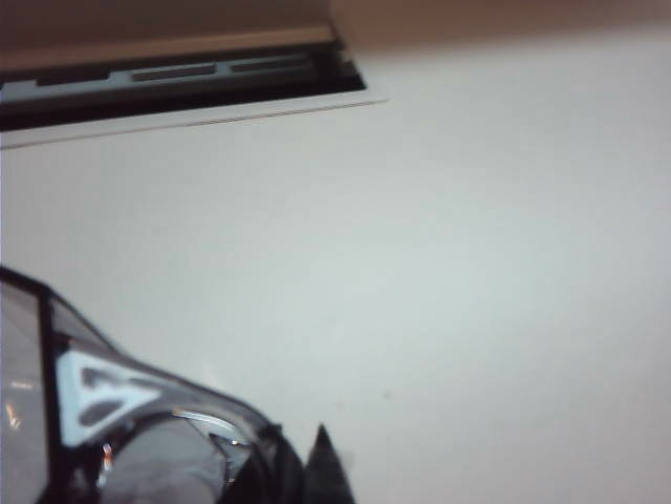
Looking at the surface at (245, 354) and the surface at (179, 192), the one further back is the surface at (179, 192).
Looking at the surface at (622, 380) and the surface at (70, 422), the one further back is the surface at (622, 380).
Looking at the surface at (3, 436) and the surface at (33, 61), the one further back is the surface at (33, 61).
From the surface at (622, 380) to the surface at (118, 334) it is 9.7 inches.
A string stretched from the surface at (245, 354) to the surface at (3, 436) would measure 3.8 inches.
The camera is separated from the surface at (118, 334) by 9.0 inches.
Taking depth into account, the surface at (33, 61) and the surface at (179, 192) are 7.1 inches apart.
